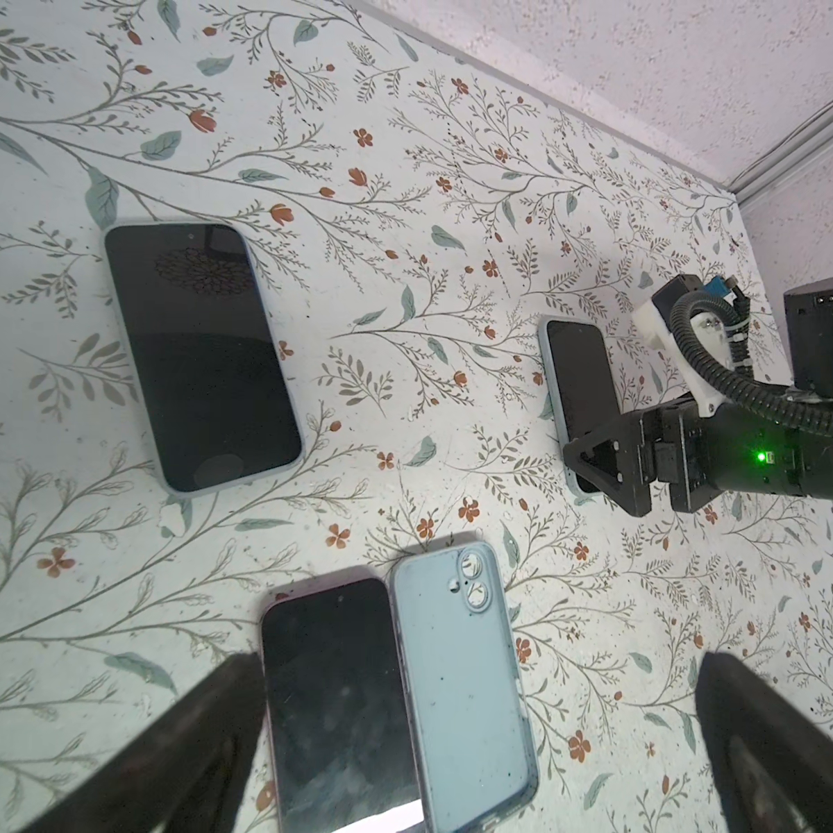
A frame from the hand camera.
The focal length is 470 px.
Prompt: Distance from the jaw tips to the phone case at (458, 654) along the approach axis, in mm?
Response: 140 mm.

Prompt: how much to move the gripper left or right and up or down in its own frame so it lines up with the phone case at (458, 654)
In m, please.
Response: 0.012 m left and 0.175 m down.

